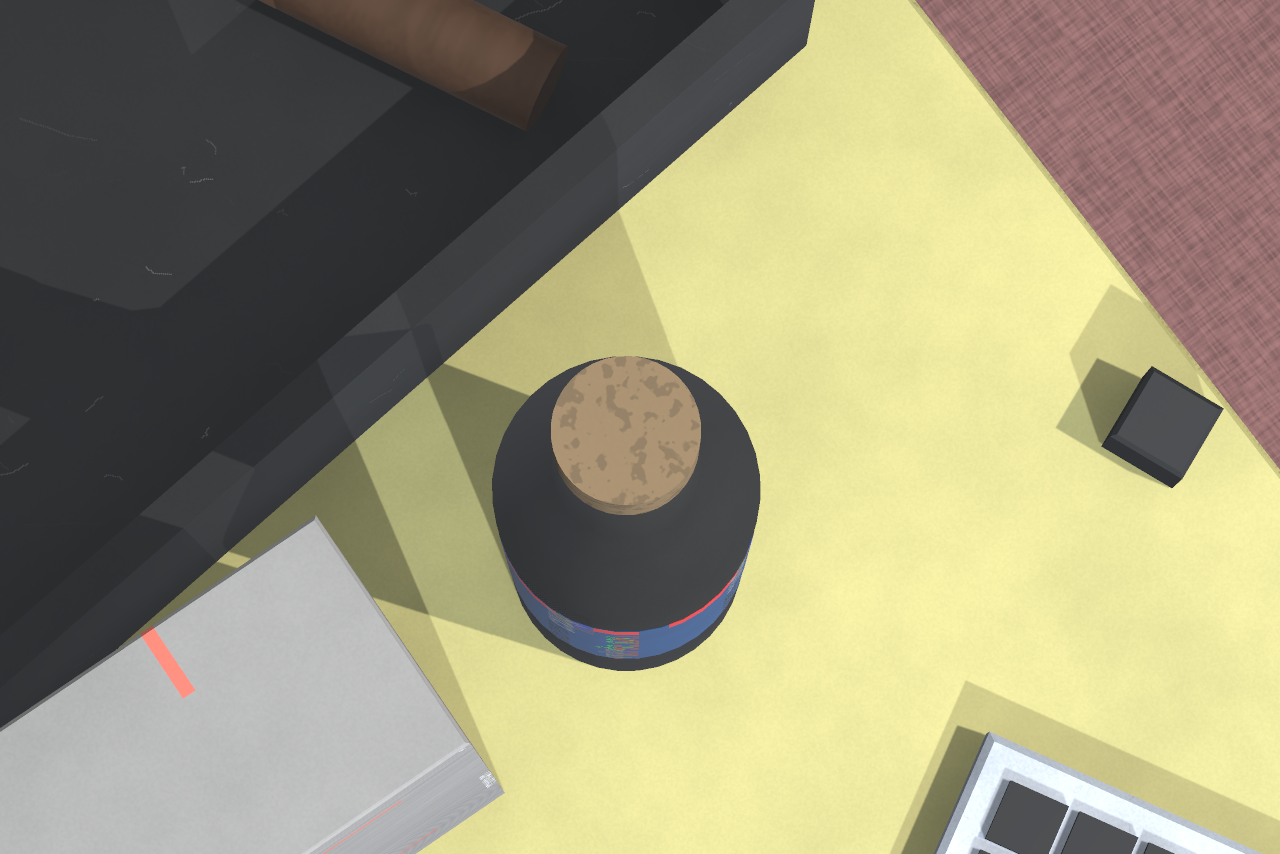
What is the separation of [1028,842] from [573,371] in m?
0.196

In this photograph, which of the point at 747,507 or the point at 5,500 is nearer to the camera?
the point at 747,507

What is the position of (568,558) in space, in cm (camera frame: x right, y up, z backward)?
(-1.5, -2.8, -83.0)

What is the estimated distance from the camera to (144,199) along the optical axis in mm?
1001

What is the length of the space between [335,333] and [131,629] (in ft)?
0.305

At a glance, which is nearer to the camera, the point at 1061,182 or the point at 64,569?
the point at 64,569

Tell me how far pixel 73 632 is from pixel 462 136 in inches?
6.87

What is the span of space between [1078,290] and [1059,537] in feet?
0.214

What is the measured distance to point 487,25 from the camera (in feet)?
3.226

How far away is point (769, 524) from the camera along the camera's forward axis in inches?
39.07

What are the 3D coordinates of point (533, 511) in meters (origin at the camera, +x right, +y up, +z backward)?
(-0.023, -0.018, -0.830)

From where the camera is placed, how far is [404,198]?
100.1 cm

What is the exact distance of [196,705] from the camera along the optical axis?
770mm

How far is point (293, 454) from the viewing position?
0.945 metres

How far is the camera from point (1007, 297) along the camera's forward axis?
1.001 metres

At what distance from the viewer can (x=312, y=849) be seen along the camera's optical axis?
0.767m

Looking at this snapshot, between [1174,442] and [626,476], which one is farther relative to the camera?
[1174,442]
